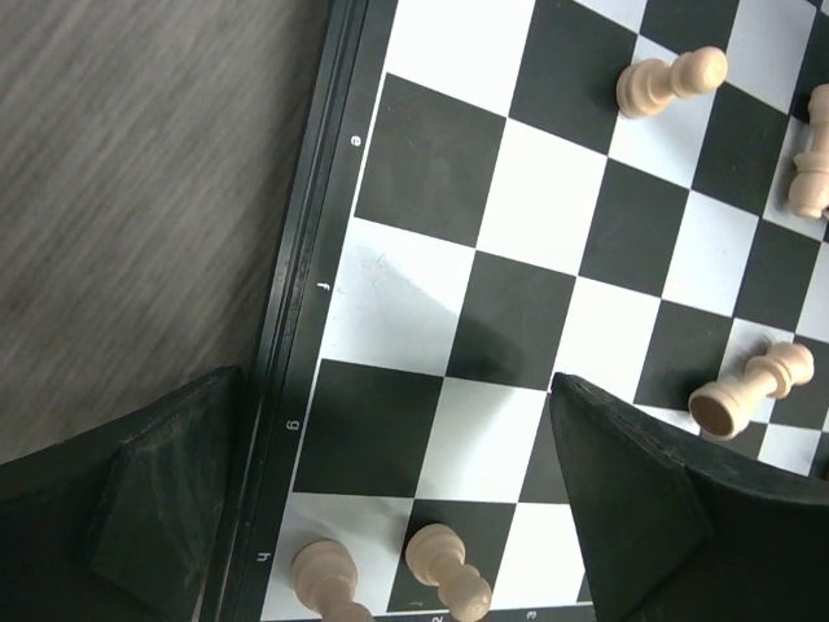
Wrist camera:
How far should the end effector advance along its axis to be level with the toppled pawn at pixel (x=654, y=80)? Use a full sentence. The forward distance from the fingertips along the approach axis to the toppled pawn at pixel (x=654, y=80) is 6.1 centimetres.
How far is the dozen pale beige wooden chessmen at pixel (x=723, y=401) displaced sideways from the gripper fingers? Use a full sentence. To line the gripper up with the dozen pale beige wooden chessmen at pixel (x=723, y=401), it needs to move 10.6 centimetres to the right.
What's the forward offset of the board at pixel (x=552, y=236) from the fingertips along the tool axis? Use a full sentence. The along-axis distance from the fingertips to the board at pixel (x=552, y=236) works out to 3.8 centimetres.
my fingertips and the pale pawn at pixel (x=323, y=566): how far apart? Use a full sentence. From the fingertips, the distance to the pale pawn at pixel (x=323, y=566) comes to 5.0 centimetres.
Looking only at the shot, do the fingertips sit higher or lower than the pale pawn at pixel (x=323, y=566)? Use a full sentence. The fingertips are higher in the shot.
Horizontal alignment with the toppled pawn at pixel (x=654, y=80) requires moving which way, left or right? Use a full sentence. To line up with the toppled pawn at pixel (x=654, y=80), the gripper must shift right.
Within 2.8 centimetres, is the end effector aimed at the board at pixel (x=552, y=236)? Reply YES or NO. NO
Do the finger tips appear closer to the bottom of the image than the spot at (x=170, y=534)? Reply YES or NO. NO.
